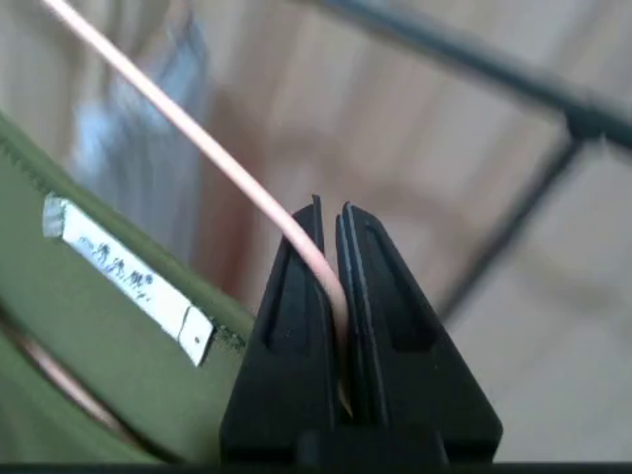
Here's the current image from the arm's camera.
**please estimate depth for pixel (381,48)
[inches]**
~23 in.

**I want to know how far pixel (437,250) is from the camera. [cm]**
~76 cm.

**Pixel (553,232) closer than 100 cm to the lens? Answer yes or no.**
Yes.

